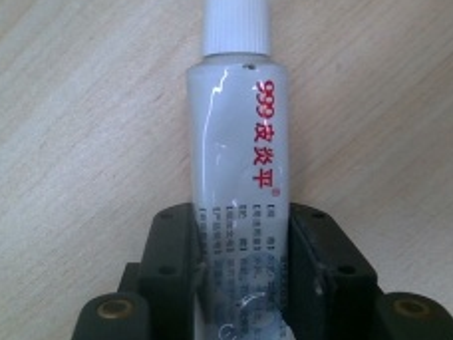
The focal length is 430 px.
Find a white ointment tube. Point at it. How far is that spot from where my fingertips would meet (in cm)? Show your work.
Where the fingertips would meet: pixel (237, 237), depth ≈ 11.2 cm
White ointment tube: pixel (239, 162), depth ≈ 8.3 cm
Forward = object depth - fingertip depth = 8.3 - 11.2 = -2.9 cm
Right of the fingertips ≈ -0.2 cm
Down from the fingertips ≈ -1.6 cm
Distance = sqrt(forward^2 + right^2 + down^2) = sqrt((-2.9)^2 + (-0.2)^2 + (-1.6)^2) = 3.3 cm
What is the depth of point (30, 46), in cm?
10.0
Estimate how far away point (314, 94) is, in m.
0.102
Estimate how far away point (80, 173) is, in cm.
10.4
